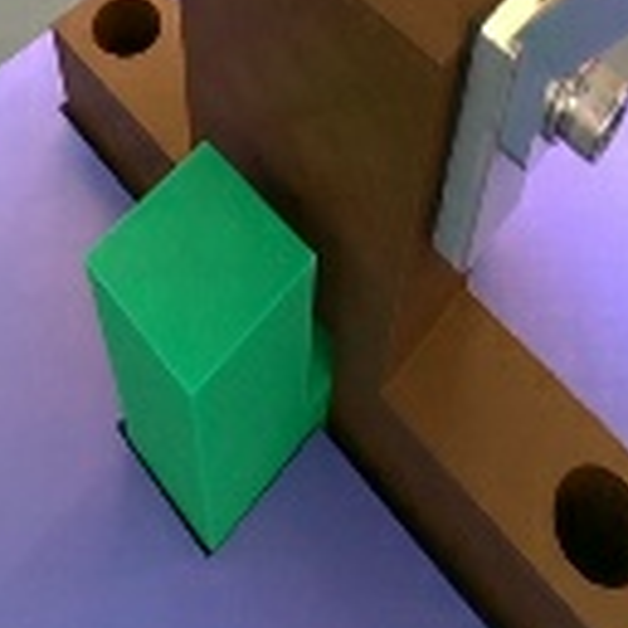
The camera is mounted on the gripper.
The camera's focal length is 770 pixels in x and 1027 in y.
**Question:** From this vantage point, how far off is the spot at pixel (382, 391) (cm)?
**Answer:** 17.0 cm

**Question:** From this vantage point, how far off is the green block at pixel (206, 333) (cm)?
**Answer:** 13.1 cm

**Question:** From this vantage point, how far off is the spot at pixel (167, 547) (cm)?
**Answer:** 17.1 cm

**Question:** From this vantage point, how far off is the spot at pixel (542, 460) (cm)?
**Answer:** 16.6 cm

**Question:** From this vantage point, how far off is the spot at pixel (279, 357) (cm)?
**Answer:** 14.8 cm

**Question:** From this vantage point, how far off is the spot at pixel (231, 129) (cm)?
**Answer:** 16.4 cm

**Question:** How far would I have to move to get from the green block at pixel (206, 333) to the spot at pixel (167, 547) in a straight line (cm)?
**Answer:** 5.5 cm

